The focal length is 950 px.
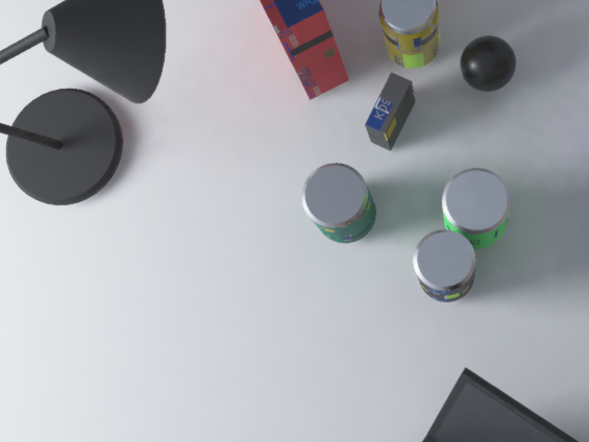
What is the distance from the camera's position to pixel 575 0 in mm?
1159

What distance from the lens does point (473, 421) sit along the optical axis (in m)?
0.966

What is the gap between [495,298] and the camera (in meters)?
1.108

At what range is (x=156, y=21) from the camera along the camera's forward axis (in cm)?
91.9

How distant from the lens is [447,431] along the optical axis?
1.033 meters

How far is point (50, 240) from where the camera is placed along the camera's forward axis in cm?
121.8

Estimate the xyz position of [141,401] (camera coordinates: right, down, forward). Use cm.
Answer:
(-18.3, 21.7, 115.9)

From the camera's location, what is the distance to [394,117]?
1093 mm

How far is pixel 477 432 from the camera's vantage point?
3.216 ft

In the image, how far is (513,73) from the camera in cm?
111.6

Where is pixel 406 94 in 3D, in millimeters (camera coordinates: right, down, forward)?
(129, -146, 1096)
